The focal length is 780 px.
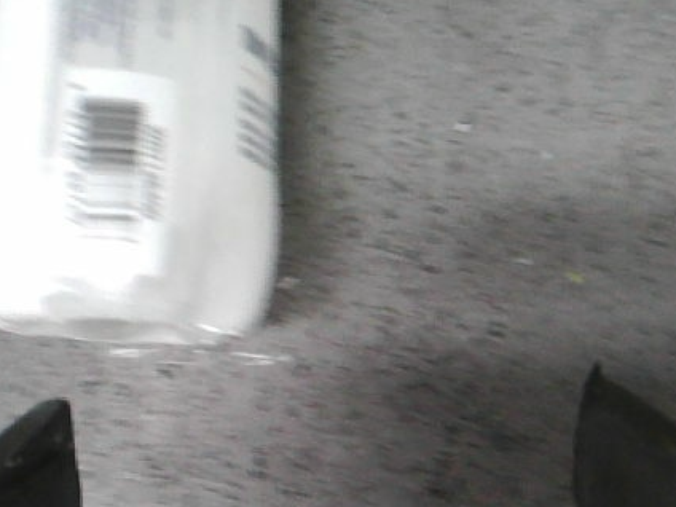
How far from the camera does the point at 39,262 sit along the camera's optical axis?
6.60 inches

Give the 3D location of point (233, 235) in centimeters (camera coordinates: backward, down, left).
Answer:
(-18.5, -0.4, 2.5)

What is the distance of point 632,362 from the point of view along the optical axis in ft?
0.719

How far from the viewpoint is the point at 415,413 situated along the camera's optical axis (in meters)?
0.220

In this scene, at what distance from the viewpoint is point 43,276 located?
0.168 metres

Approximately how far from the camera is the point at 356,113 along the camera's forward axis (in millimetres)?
241

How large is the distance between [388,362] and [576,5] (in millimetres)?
124

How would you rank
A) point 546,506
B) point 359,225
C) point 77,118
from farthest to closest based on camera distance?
point 359,225, point 546,506, point 77,118

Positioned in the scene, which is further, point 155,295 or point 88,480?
point 88,480

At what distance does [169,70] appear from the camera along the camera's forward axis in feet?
0.576

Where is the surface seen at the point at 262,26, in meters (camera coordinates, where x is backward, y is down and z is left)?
(-0.196, -0.057, 0.019)

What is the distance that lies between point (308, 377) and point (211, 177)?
72mm

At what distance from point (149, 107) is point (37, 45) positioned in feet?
0.098

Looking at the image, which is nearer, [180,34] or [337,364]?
[180,34]

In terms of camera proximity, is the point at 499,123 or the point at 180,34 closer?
the point at 180,34

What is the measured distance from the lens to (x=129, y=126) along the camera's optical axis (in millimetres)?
171

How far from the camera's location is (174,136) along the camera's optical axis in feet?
0.570

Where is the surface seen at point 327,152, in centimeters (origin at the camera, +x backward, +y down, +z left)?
(-23.9, -3.1, 0.3)

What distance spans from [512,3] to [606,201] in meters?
0.069

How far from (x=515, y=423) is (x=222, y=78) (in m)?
0.120

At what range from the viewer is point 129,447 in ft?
0.733

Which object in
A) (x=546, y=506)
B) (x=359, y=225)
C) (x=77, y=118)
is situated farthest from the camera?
(x=359, y=225)

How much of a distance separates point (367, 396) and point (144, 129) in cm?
9.8
